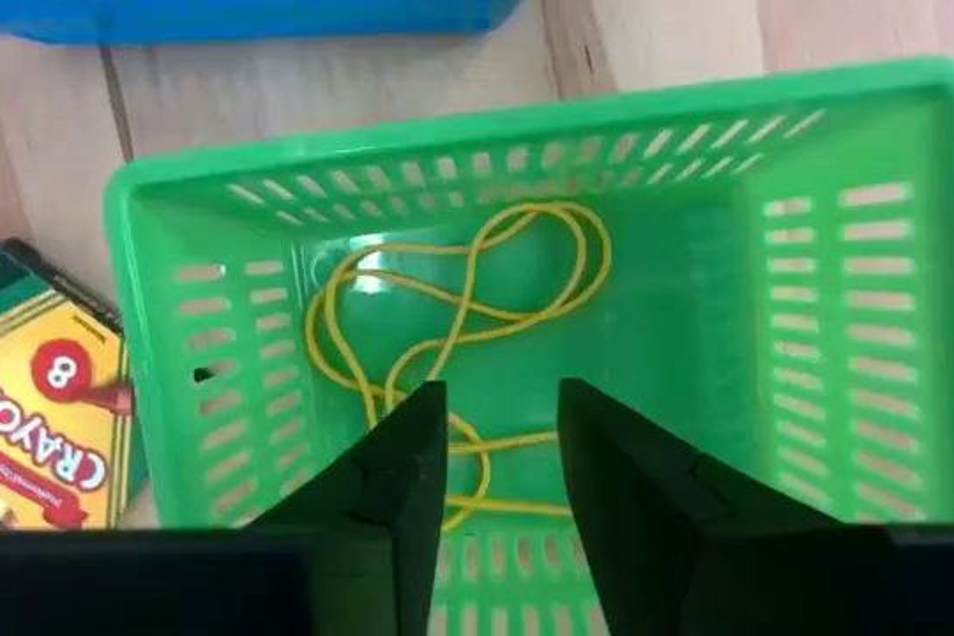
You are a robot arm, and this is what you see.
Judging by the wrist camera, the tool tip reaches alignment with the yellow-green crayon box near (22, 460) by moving down.
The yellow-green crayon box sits 161 mm from the camera.
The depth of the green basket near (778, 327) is 147 mm.
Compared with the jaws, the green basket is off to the right.
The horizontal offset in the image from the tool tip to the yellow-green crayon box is 134 mm to the left.
